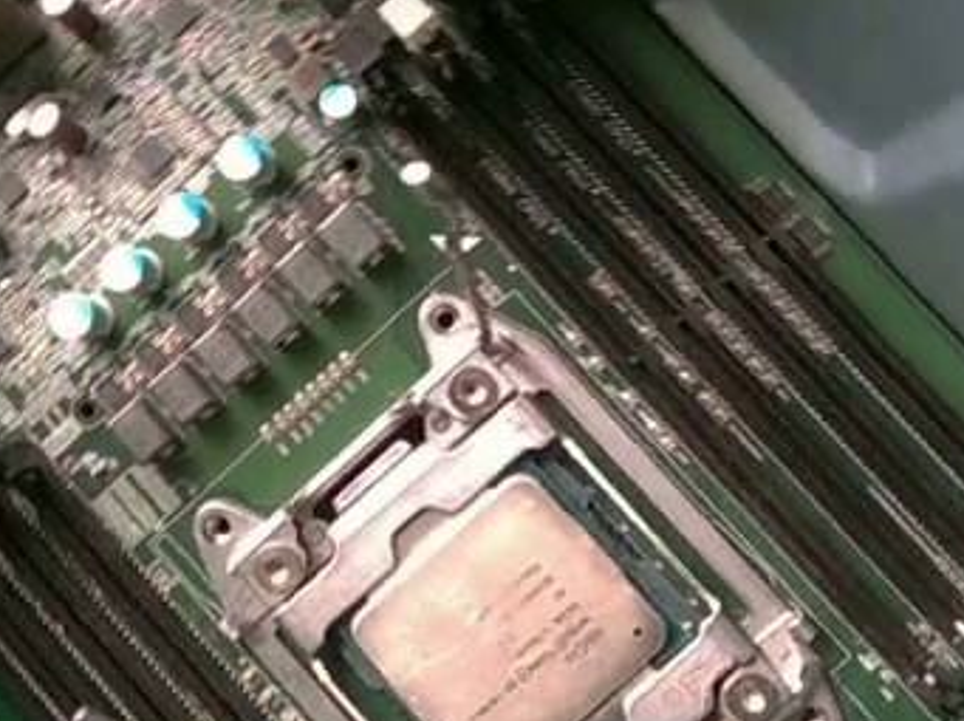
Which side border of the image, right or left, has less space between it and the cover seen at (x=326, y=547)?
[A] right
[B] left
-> [B] left
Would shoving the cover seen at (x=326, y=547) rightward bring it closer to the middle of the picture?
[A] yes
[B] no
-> [A] yes
